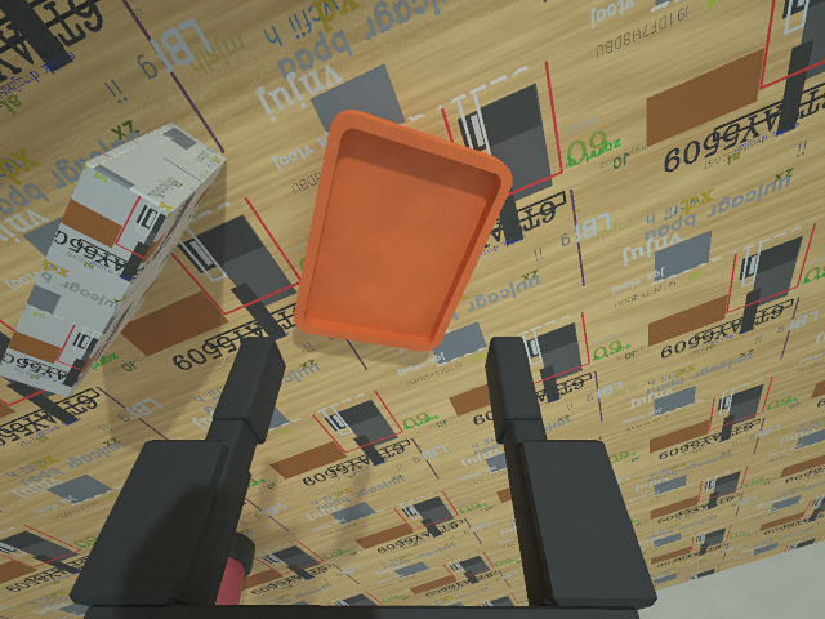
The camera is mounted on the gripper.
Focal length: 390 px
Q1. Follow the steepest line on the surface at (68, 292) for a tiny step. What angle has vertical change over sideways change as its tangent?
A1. 0 deg

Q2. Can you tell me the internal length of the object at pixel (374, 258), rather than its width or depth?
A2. 115 millimeters

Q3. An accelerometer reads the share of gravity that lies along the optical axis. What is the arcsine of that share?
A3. 54 deg

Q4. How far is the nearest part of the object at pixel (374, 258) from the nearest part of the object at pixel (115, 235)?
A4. 44 millimeters

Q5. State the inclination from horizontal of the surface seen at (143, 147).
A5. 90 deg

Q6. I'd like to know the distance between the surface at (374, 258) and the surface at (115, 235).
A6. 121 millimeters

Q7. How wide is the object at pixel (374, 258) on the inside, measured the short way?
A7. 83 millimeters

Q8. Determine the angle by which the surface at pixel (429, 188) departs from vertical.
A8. 90 deg

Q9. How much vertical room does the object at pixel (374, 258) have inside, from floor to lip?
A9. 9 millimeters

